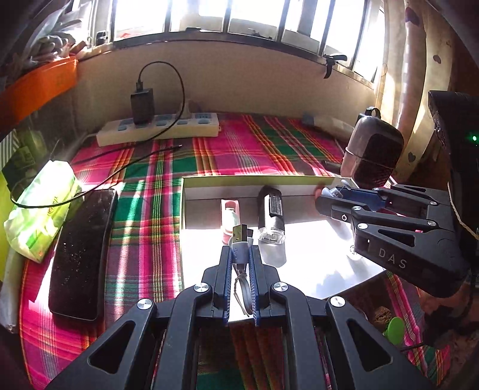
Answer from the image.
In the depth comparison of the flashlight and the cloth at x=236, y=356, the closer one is the cloth.
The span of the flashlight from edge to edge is 26 millimeters.
